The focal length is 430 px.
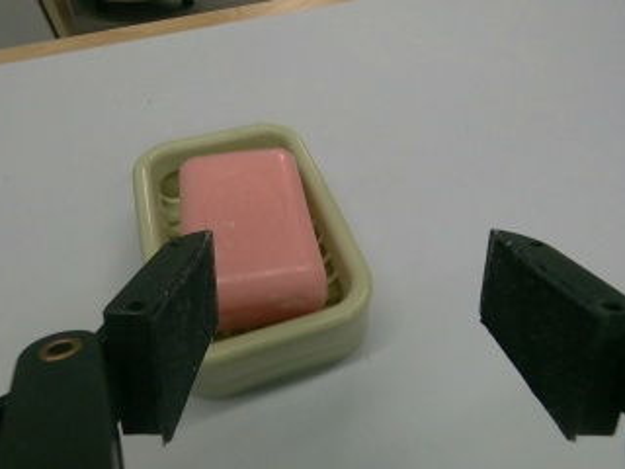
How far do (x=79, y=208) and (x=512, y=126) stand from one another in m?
0.27

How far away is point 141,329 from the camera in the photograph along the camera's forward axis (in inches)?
2.59

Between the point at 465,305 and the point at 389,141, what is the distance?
0.12 m

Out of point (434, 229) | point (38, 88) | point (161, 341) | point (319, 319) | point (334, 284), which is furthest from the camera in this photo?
point (38, 88)

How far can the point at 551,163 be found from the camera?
10.17 inches

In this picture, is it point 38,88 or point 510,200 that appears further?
point 38,88

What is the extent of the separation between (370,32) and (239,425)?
1.037 ft

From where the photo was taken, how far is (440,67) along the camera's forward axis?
1.057 ft

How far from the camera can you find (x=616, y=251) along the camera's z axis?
21.8 cm

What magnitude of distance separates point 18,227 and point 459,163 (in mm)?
249

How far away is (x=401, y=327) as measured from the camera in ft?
0.62

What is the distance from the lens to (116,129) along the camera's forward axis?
0.879 feet

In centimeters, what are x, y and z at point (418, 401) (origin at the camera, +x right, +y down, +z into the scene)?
(4.2, 6.6, 16.9)

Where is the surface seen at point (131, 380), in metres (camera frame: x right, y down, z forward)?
(-0.029, 0.024, 0.068)

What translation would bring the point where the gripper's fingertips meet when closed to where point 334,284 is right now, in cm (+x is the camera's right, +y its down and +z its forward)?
(0.2, 1.3, 6.4)

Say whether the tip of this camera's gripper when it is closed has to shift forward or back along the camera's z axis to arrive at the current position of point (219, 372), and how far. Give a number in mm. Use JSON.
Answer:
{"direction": "forward", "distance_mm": 38}

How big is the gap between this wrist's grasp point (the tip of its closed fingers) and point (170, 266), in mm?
47

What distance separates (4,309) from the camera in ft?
0.62

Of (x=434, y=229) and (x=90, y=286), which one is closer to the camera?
(x=90, y=286)

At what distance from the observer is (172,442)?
0.515 ft

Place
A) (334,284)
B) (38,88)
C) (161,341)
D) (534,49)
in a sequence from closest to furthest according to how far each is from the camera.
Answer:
(161,341)
(334,284)
(38,88)
(534,49)

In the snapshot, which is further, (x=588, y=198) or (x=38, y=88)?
(x=38, y=88)

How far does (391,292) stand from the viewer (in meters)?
0.20

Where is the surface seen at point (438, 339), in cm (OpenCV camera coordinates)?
(5.5, 4.6, 18.6)

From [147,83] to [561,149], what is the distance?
0.28 metres

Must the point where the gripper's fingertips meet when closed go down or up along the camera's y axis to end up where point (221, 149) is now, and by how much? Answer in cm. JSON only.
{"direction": "up", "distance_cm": 5.2}

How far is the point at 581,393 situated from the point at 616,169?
24.1 centimetres
